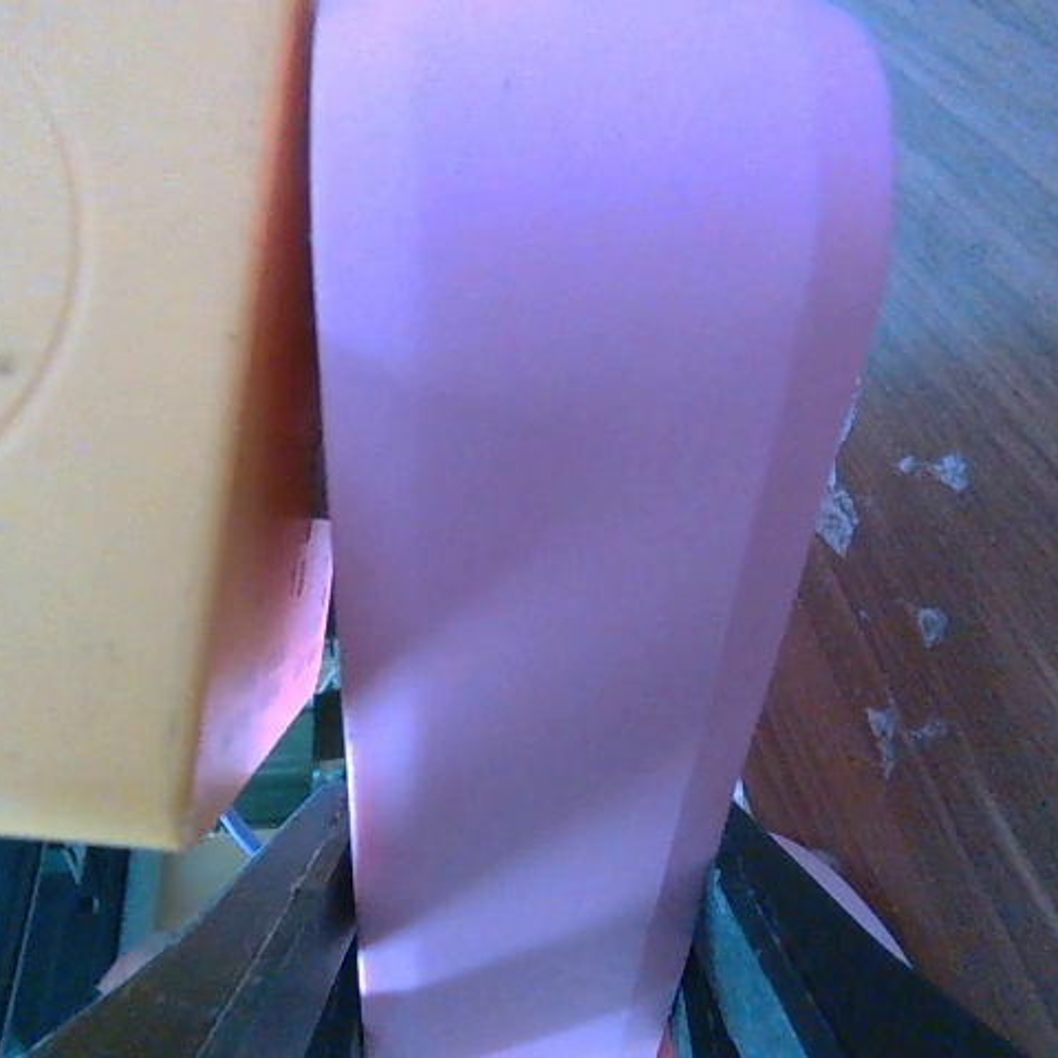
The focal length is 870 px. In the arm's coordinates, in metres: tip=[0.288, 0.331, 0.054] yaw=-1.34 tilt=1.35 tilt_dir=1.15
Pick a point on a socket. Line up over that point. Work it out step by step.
Socket: pixel (54, 486)
Going straight down, the gripper lands at: (886, 807)
Error right in the image ~ 0.050 m (measured in the arm's xy plane; from this camera angle, the point appears left of the landing spot)
Error up in the image ~ 0.025 m
Image right, in the arm's axes = (cos(yaw), sin(yaw)) = (cos(-1.34), sin(-1.34)) = (0.229, -0.973)
Image up, in the arm's axes = (-sin(yaw), cos(yaw)) = (0.973, 0.229)
Move = error right * image right + error up * image up = 0.050 * (0.229, -0.973) + 0.025 * (0.973, 0.229) = (0.036, -0.043) m
Goal = tip + move = (0.288, 0.331) + (0.036, -0.043) = (0.324, 0.288) m
Distance to move = sqrt(0.036**2 + (-0.043)**2) = 0.056 m
Lined up before moving (within 0.02 m)? 0.056 >= 0.02, so no
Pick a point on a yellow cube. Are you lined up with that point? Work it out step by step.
Yellow cube: pixel (34, 397)
Going straight down, the gripper lands at: (886, 807)
Error right in the image ~ 0.050 m (measured in the arm's xy plane; from this camera angle, the point appears left of the landing spot)
Error up in the image ~ 0.030 m
Image right, in the arm's axes = (cos(yaw), sin(yaw)) = (cos(-1.34), sin(-1.34)) = (0.229, -0.973)
Image up, in the arm's axes = (-sin(yaw), cos(yaw)) = (0.973, 0.229)
Move = error right * image right + error up * image up = 0.050 * (0.229, -0.973) + 0.030 * (0.973, 0.229) = (0.041, -0.042) m
Goal = tip + move = (0.288, 0.331) + (0.041, -0.042) = (0.329, 0.289) m
Distance to move = sqrt(0.041**2 + (-0.042)**2) = 0.059 m
Lined up (within 0.02 m)? 0.059 >= 0.02, so no
